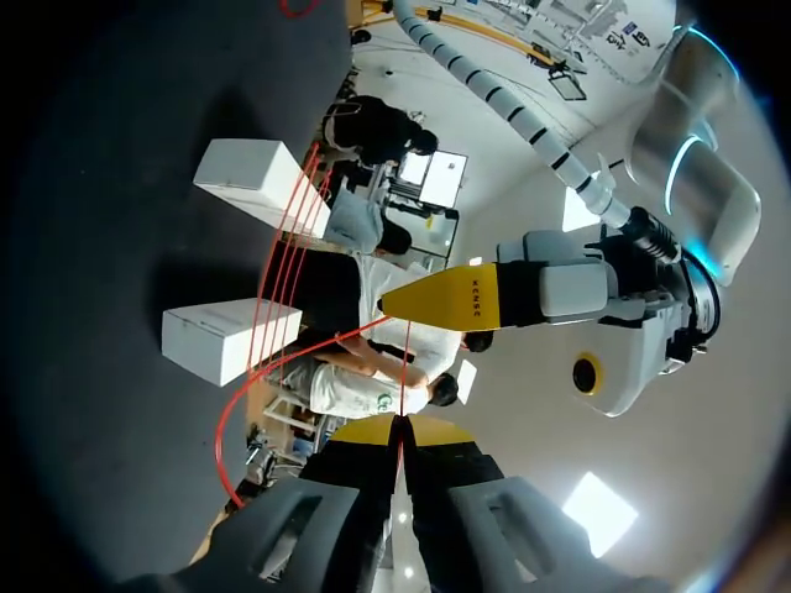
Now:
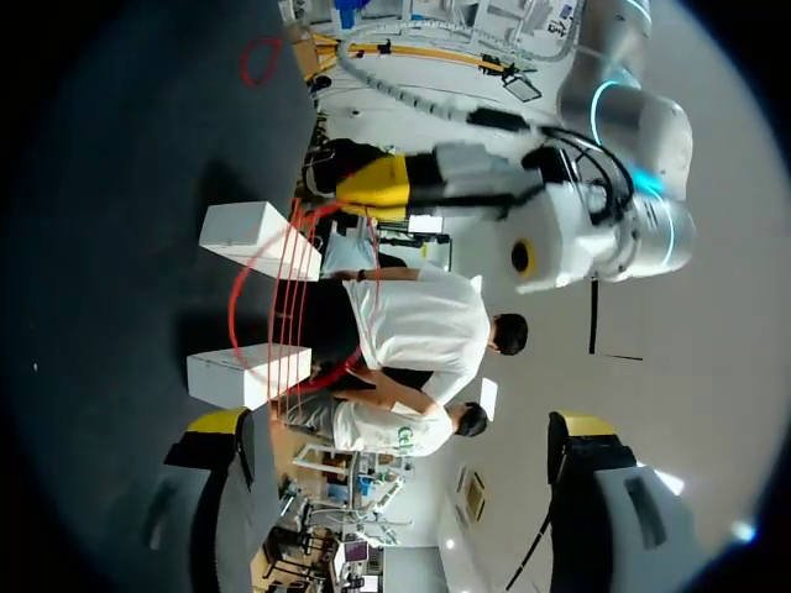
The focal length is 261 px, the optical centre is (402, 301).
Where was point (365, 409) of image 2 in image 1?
[345, 373]
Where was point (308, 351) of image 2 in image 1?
[298, 314]
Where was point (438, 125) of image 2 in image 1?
[473, 104]
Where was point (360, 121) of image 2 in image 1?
[391, 82]
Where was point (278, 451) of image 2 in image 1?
[252, 403]
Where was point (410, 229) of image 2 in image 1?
[421, 198]
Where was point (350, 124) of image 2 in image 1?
[381, 83]
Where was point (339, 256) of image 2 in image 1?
[344, 214]
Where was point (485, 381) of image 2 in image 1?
[464, 362]
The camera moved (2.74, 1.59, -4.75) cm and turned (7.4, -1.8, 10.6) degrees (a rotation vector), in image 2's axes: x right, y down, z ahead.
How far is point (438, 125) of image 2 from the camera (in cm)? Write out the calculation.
Same point in image 1: (473, 104)
Lens distortion: too large to triangulate
Estimated depth ≈ 248.3 cm
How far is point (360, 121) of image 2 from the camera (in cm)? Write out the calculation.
Same point in image 1: (391, 82)
Lens distortion: too large to triangulate
Estimated depth ≈ 247.3 cm
